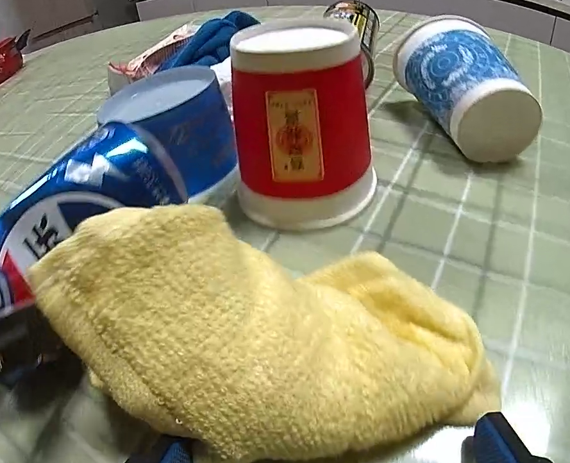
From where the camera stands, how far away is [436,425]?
108 millimetres

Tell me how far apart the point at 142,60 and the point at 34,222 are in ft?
0.852

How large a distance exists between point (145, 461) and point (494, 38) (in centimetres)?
49.6

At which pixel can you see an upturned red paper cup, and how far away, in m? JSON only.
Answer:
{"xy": [302, 124], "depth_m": 0.149}

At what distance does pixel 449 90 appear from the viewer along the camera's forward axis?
0.189 m

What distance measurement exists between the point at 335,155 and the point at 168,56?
26.6 centimetres

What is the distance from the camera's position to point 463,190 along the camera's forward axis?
0.612ft

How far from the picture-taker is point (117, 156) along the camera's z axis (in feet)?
0.455

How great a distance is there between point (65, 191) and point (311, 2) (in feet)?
5.701

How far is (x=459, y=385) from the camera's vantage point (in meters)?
0.102

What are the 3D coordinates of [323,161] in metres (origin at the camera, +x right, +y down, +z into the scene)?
(0.015, -0.029, 0.160)

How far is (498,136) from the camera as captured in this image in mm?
186

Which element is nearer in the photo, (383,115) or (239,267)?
(239,267)

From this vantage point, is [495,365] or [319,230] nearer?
[495,365]

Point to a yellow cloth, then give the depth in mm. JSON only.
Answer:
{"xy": [263, 335], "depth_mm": 93}

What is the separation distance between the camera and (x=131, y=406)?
90 millimetres

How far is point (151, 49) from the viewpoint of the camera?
0.365 metres

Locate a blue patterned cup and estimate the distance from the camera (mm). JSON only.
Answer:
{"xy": [469, 85], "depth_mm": 177}

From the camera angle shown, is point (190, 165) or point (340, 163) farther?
point (190, 165)

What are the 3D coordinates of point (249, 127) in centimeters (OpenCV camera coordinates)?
(-1.5, -4.3, 15.8)
